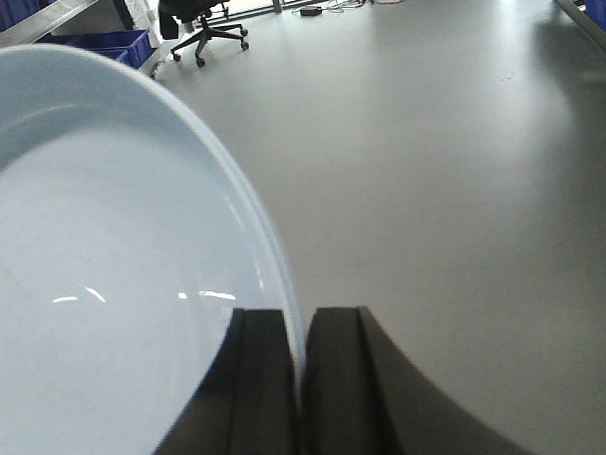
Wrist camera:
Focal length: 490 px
Need the closer of the spot at x=578, y=317 and the spot at x=565, y=70 to the camera. Answer: spot at x=578, y=317
Guess how far the spot at x=476, y=235 is from the lens. (Unit: m) Digits only. Answer: 1.54
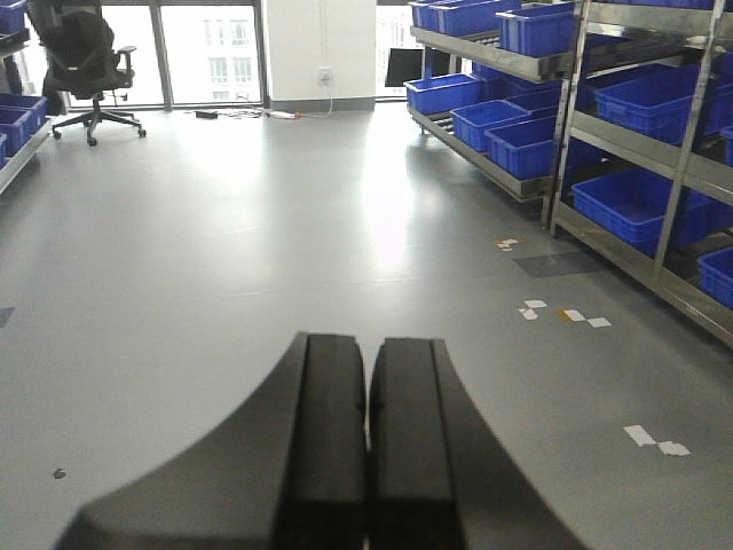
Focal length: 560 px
Need the closer of the spot at x=149, y=260 and the spot at x=649, y=270 to the camera. Answer: spot at x=649, y=270
Guess how far the spot at x=417, y=174 is from the lens. (Unit: m) Digits only. Answer: 3.15
